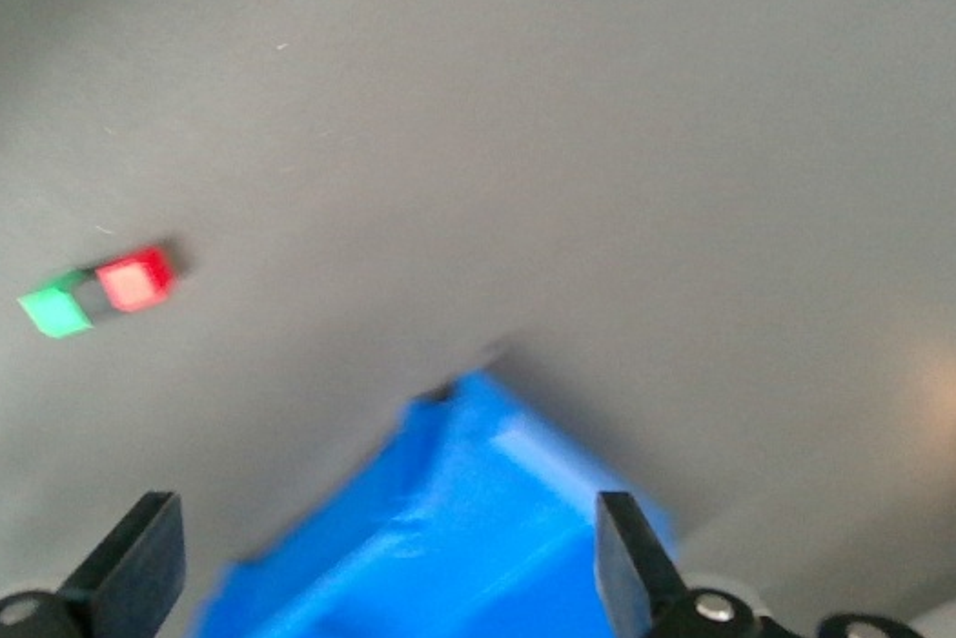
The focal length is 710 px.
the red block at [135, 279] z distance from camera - 54.6 cm.
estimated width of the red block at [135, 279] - 5.2 cm.
